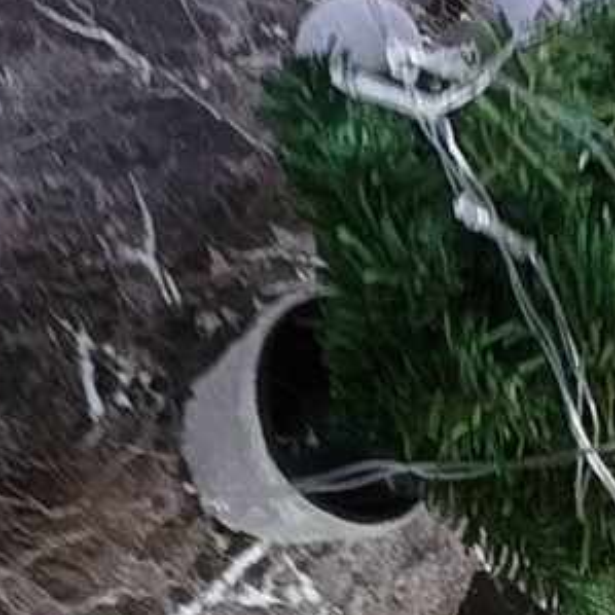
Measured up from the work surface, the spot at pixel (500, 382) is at 176 millimeters.
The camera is 261 millimeters above the work surface.
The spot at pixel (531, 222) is 194 millimeters above the work surface.
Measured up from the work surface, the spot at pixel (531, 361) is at 183 millimeters.
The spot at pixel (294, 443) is 66 millimeters above the work surface.
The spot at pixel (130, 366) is 0 millimeters above the work surface.
